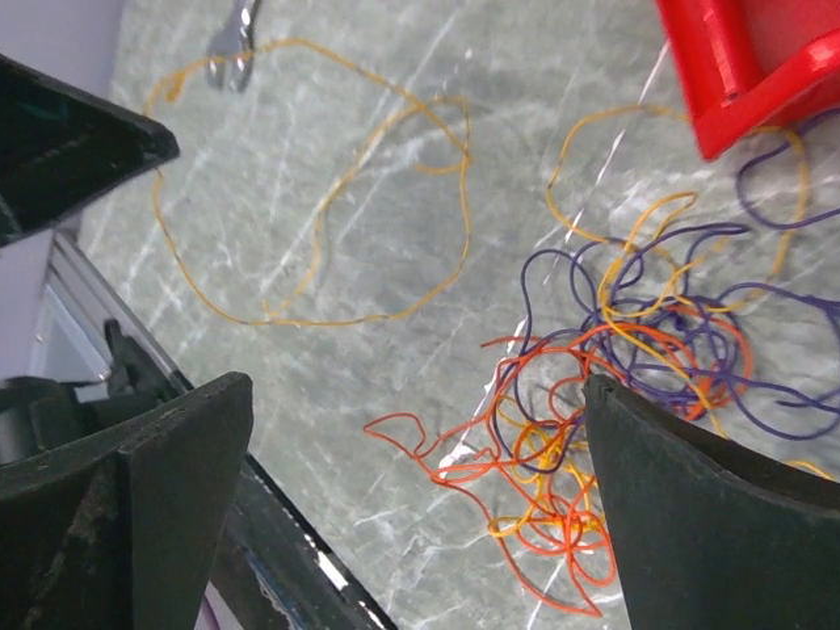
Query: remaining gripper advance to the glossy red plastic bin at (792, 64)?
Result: 2.9 inches.
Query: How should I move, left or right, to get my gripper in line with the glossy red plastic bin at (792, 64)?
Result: Right.
